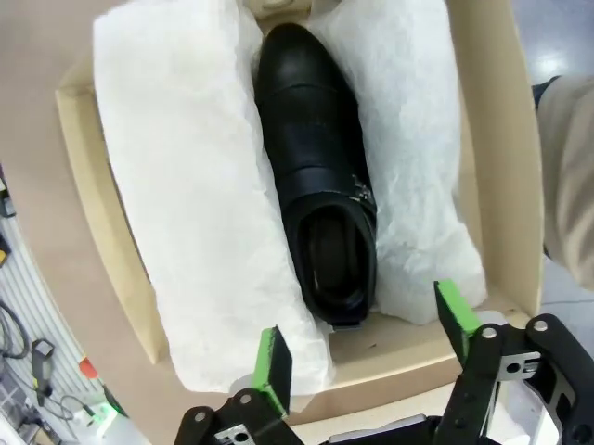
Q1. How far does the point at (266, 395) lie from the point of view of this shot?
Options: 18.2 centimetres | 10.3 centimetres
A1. 10.3 centimetres

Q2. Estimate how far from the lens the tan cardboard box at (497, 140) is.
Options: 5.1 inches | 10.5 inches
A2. 10.5 inches

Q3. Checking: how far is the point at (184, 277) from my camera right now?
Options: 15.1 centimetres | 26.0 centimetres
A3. 26.0 centimetres

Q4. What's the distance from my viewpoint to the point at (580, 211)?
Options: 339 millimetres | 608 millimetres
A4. 339 millimetres

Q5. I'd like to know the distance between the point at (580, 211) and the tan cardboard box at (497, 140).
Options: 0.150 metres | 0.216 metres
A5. 0.216 metres

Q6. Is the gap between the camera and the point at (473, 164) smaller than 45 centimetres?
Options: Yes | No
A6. Yes

